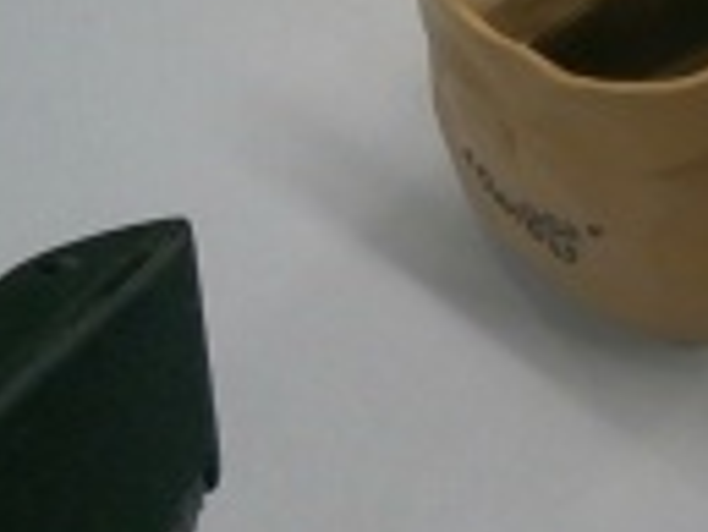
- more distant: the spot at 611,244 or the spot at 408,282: The spot at 408,282.
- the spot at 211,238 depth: 29 centimeters.
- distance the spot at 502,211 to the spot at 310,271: 6 centimeters.
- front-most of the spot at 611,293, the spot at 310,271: The spot at 611,293.
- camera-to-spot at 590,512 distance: 22 centimeters.
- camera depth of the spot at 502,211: 23 centimeters.
